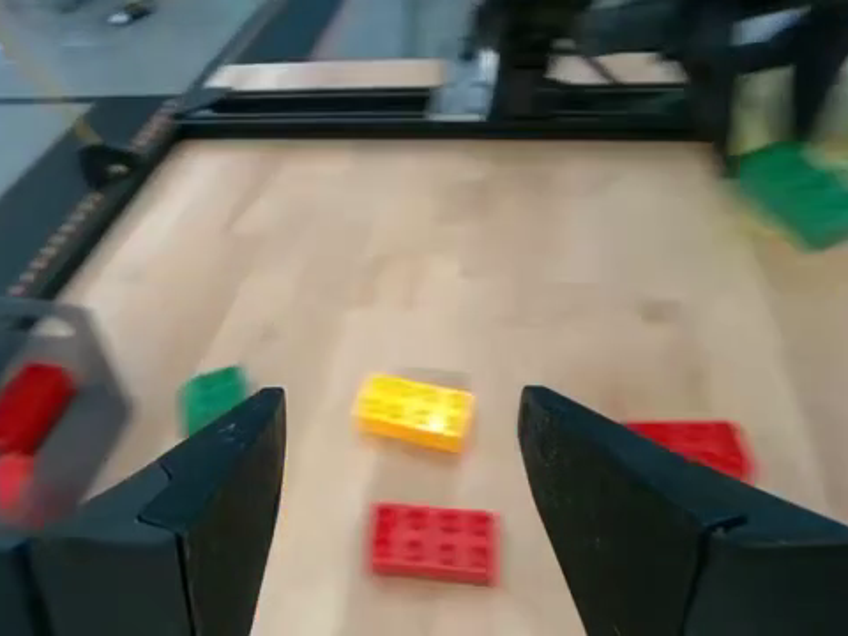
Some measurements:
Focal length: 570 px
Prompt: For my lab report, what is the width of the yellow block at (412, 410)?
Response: 3.7 centimeters

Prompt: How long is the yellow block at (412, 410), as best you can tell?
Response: 6.9 centimeters

